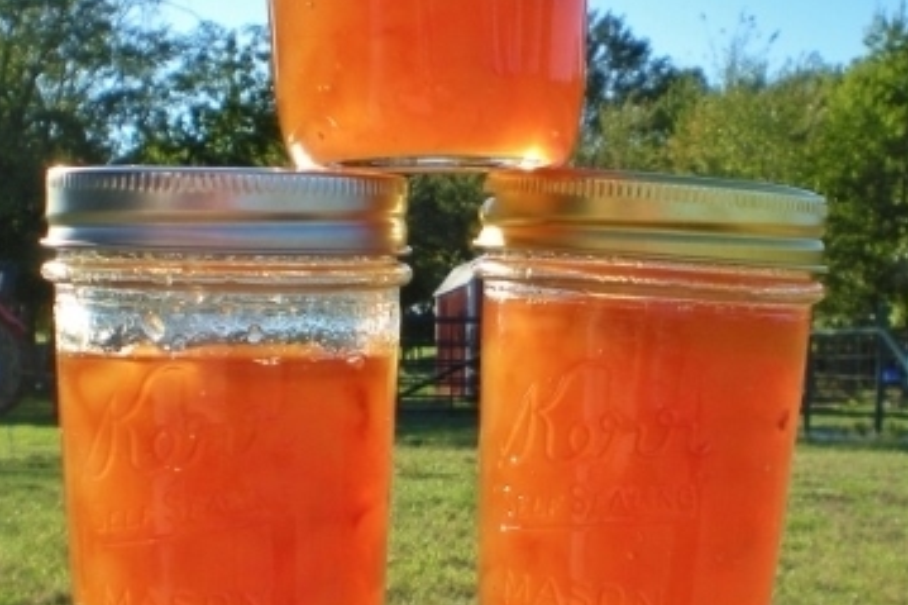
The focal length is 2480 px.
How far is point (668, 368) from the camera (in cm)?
47.7
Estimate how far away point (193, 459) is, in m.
0.461
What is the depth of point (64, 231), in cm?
47.8
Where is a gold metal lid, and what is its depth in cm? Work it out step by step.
Position in the image: (226, 211)
Edge pixels: (46, 206), (405, 216)
Apparent span = sqrt((405 - 46)^2 + (216 - 206)^2) = 359 px
Real span ≈ 6.8 cm
Depth = focal length * real span / apparent span = 2480 * 6.8 / 359 = 47.0 cm
